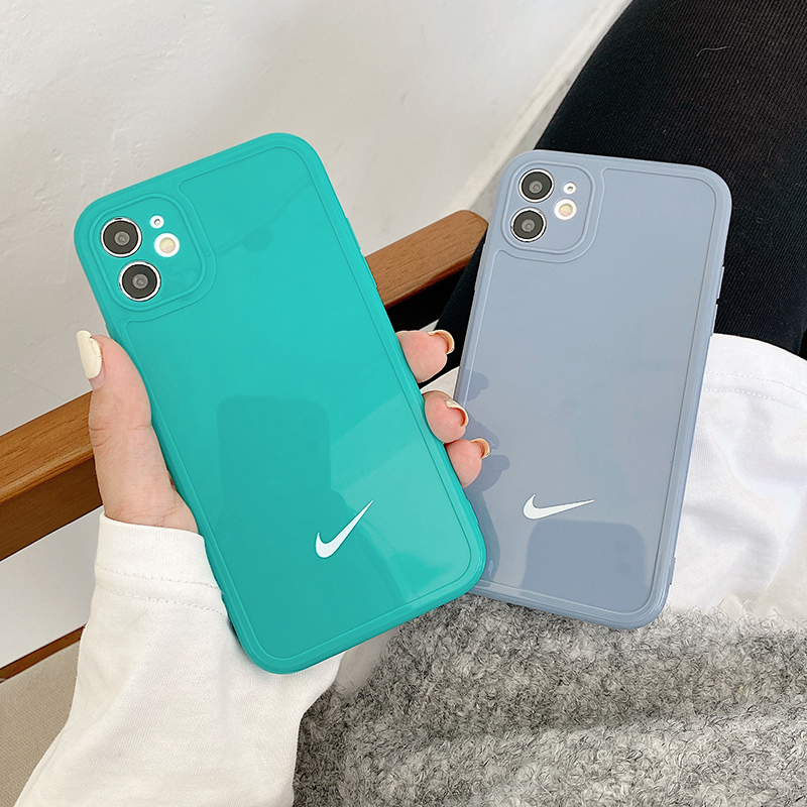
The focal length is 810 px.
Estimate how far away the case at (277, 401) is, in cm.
24.8
